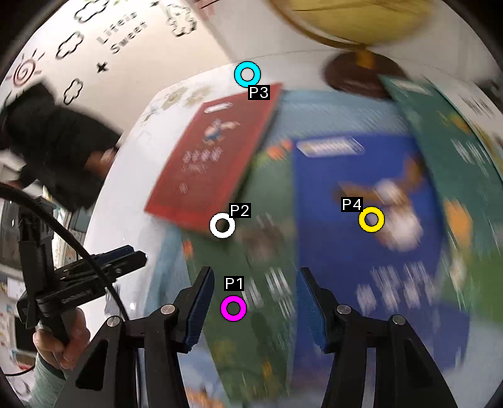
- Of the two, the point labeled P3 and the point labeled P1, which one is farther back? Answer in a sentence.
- Of the point labeled P3 and the point labeled P1, the one sitting further away is the point labeled P3.
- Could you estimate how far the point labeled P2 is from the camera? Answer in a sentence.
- The distance between the camera and the point labeled P2 comes out to 18.5 centimeters.
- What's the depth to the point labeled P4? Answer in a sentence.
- From where the picture was taken, the point labeled P4 is about 13.1 centimeters away.
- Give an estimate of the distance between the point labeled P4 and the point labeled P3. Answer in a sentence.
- Taking depth into account, the point labeled P4 and the point labeled P3 are 34.0 centimeters apart.
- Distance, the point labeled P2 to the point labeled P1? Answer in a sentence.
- The straight-line distance between the point labeled P2 and the point labeled P1 is 7.8 centimeters.
